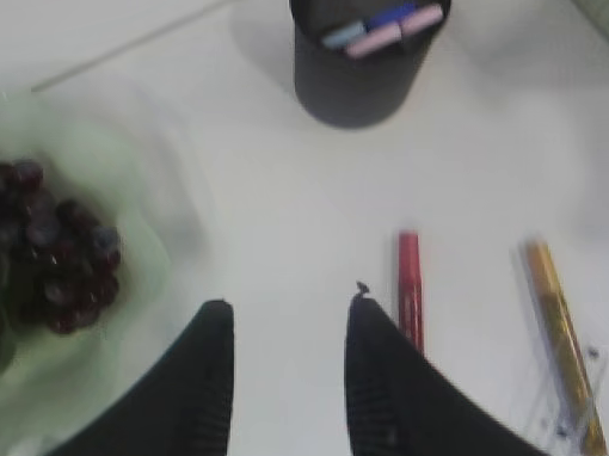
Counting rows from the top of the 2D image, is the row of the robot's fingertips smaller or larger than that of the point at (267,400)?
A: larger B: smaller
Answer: B: smaller
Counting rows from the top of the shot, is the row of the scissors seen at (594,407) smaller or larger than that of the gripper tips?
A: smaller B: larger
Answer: B: larger
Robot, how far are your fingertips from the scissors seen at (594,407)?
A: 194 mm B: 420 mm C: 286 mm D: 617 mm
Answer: C: 286 mm
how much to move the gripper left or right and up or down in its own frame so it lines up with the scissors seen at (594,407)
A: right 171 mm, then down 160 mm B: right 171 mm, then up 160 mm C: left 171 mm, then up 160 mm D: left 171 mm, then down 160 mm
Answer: A: right 171 mm, then down 160 mm
